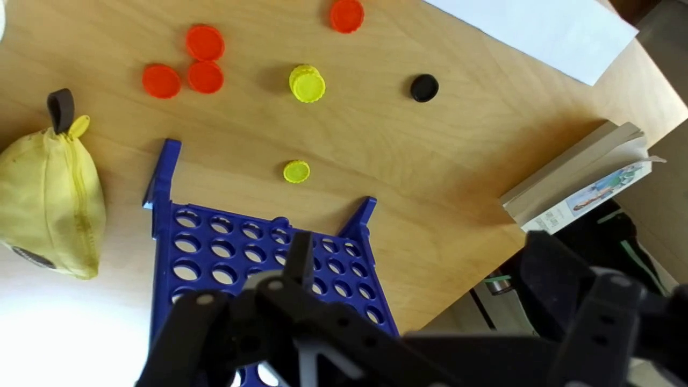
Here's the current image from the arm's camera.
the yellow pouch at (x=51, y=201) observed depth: 0.373 meters
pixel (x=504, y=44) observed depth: 0.430 meters
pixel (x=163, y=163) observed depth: 0.409 meters
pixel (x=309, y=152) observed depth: 0.469 meters
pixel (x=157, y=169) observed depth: 0.423 meters
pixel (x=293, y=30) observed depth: 0.365 meters
